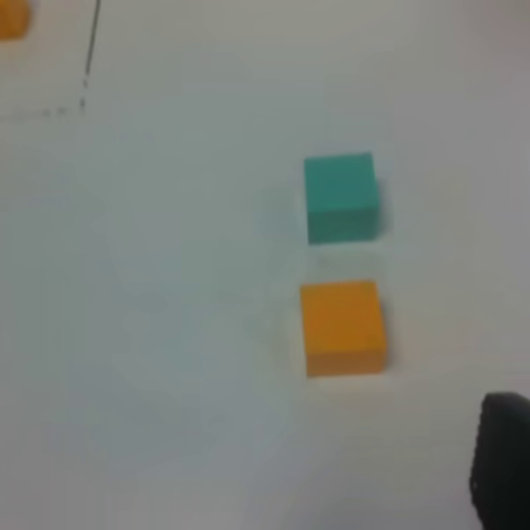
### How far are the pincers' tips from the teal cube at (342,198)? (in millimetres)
277

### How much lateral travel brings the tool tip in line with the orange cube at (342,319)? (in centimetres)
8.4 to the right

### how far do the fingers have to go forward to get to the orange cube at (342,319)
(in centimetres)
20.2

